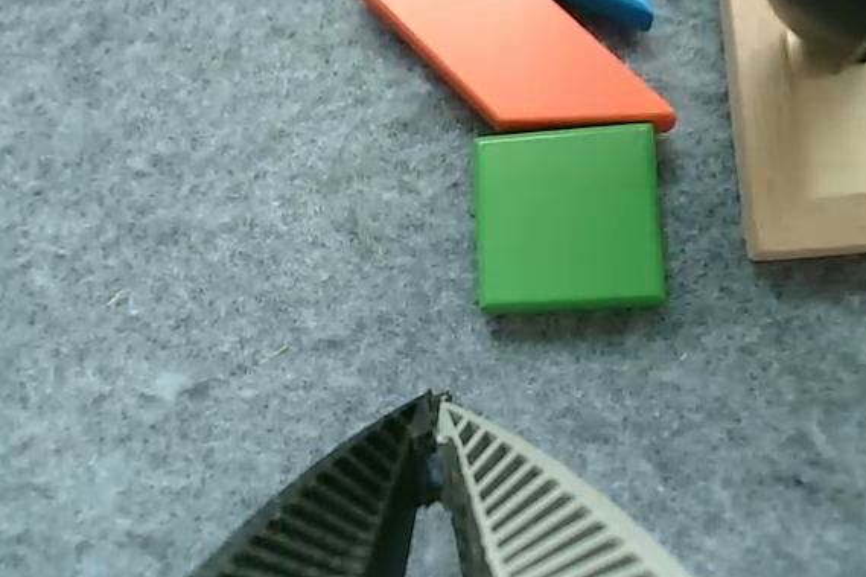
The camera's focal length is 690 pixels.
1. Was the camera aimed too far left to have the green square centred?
yes
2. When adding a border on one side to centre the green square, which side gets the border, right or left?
right
